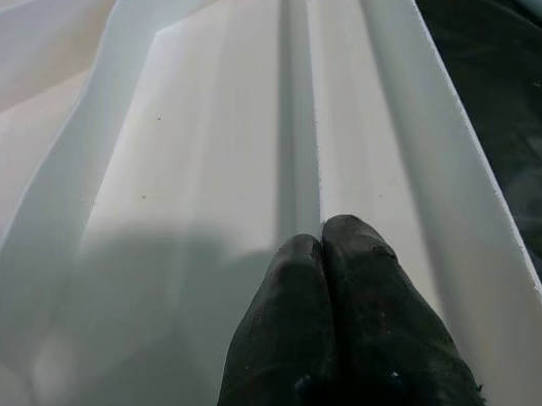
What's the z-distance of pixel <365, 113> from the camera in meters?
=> 0.157 m
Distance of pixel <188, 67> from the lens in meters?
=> 0.176 m
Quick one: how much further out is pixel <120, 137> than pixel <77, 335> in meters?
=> 0.043 m
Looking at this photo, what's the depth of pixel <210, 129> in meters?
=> 0.156 m
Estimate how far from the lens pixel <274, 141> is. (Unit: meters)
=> 0.152 m
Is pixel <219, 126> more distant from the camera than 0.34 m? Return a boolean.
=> False
